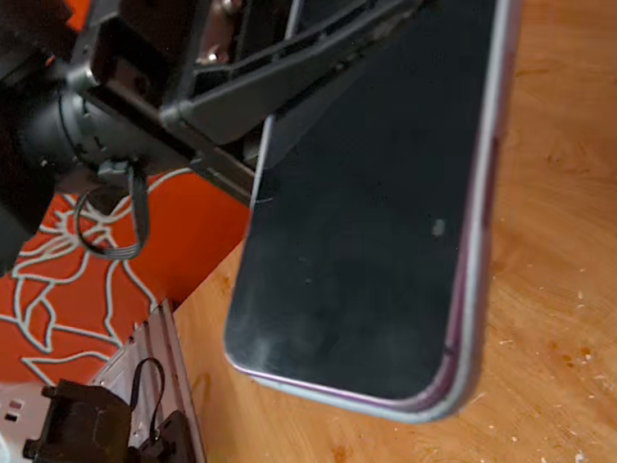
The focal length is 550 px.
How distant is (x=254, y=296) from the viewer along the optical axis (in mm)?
159

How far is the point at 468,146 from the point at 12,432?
1.222ft

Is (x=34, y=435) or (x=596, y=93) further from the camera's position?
(x=596, y=93)

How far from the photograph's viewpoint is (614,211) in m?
0.38

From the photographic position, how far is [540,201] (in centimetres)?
42.7

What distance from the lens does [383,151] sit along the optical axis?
149mm

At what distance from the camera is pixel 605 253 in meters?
0.37

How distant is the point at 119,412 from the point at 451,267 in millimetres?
381

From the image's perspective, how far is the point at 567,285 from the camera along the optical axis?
1.215 feet

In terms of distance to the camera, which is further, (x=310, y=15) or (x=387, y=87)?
(x=310, y=15)

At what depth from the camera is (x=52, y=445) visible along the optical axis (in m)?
0.38

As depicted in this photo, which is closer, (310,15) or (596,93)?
(310,15)

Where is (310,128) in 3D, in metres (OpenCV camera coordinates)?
(0.000, -0.029, 0.170)

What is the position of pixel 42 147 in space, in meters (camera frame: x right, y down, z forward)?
(-0.121, -0.035, 0.244)

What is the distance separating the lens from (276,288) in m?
0.15

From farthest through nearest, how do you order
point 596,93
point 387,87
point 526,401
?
point 596,93
point 526,401
point 387,87

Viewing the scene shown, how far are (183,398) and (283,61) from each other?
482mm

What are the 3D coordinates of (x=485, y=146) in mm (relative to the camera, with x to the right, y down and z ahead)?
(40, -18, 131)

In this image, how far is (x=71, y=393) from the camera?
0.42 metres

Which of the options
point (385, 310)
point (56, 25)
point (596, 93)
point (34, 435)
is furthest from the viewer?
point (596, 93)

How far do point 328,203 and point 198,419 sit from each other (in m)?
0.43

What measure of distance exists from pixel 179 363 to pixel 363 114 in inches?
20.75

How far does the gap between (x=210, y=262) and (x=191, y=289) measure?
0.149 feet
